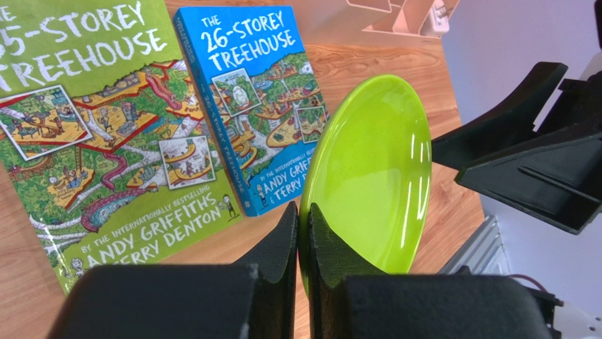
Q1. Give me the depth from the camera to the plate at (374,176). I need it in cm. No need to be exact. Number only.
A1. 21

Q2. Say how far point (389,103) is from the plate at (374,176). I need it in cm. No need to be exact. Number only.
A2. 5

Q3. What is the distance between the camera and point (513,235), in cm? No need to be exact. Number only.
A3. 70

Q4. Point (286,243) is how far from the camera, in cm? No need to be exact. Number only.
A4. 9

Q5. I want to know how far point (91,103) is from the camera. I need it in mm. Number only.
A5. 209

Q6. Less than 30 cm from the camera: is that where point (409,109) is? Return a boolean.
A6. true

